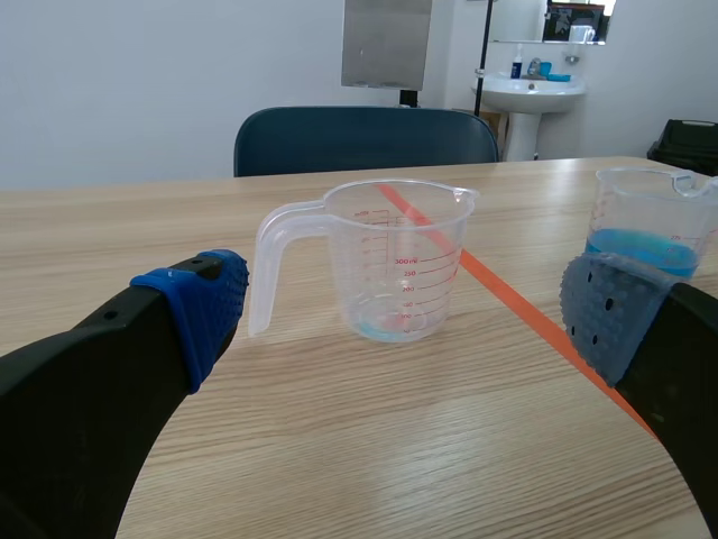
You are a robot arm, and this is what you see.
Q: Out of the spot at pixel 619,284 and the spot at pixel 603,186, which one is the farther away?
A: The spot at pixel 603,186.
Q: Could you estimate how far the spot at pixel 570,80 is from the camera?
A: Roughly 2.15 metres.
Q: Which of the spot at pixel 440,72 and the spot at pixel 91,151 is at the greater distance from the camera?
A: The spot at pixel 440,72.
